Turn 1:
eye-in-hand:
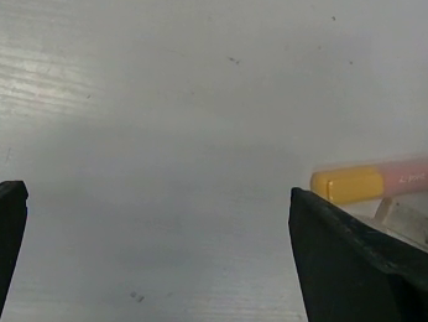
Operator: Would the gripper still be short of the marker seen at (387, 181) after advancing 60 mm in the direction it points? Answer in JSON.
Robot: {"value": true}
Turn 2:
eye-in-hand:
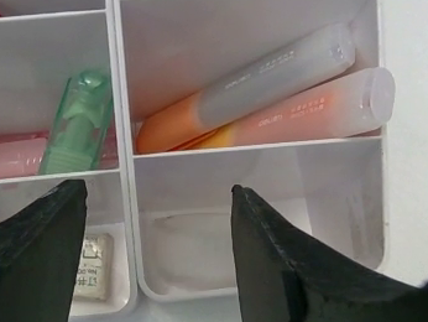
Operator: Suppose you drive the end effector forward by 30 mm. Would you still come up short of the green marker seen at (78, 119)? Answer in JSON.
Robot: {"value": true}
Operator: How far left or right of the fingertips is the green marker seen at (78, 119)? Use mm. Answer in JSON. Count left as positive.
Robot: {"left_mm": 34}
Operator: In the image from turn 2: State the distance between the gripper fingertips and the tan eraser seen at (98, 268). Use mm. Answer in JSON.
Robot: {"value_mm": 96}
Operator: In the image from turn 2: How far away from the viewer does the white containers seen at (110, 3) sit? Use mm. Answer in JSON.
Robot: {"value_mm": 160}
